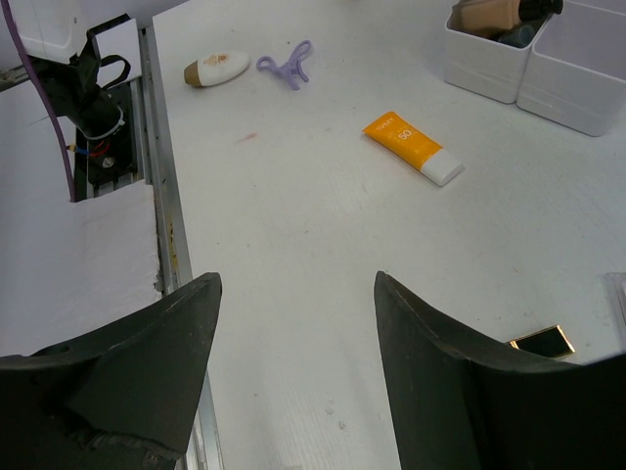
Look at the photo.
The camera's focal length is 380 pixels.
Calculate the distance from pixel (286,48) to pixel (579,319). Measure in cm.
Roughly 51.0 cm
Measure the straight-line distance from pixel (286,102) to pixel (154,92). Measure in cm.
Roughly 24.0 cm
Is pixel (286,48) at less than 100 cm from the camera? (yes/no)
Yes
Pixel (267,398) vs pixel (154,92), which is nearer the lens?
Pixel (267,398)
